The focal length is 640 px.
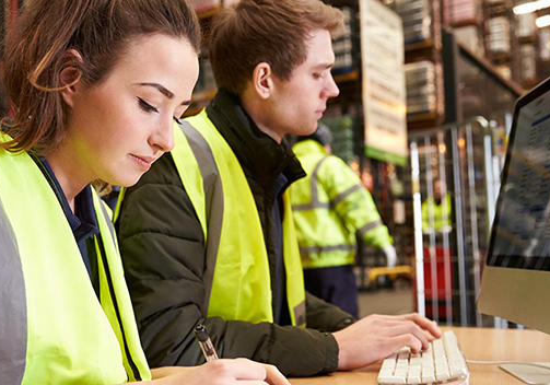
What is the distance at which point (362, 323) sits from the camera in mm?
1287

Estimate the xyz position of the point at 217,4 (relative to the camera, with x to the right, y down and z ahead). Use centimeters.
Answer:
(-33, -108, 368)

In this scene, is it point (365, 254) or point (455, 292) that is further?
point (365, 254)

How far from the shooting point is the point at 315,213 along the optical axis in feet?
10.9

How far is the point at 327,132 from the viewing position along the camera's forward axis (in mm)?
3597

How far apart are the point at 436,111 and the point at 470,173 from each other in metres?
2.60

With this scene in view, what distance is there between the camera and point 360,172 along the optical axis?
4830mm

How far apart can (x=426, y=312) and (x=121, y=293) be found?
2778mm

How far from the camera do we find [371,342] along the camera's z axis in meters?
1.24

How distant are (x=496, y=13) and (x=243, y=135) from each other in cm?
938

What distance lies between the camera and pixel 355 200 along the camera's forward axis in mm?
3368

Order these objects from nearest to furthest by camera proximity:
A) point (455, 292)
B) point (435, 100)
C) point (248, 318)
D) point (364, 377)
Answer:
point (364, 377)
point (248, 318)
point (455, 292)
point (435, 100)

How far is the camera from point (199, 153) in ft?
4.79

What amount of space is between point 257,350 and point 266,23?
0.90 m

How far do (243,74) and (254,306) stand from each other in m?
0.64

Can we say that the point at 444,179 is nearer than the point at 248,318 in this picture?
No

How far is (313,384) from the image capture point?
3.64ft

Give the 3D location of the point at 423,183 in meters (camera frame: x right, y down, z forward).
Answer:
(1.32, -0.08, 5.74)

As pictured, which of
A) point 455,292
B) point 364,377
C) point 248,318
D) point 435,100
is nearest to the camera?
point 364,377

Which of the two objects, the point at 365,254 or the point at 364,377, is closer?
the point at 364,377

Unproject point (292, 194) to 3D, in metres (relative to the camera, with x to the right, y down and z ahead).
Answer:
(0.09, 0.01, 3.33)

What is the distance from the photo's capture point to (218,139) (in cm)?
157

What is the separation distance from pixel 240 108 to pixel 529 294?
0.86 m
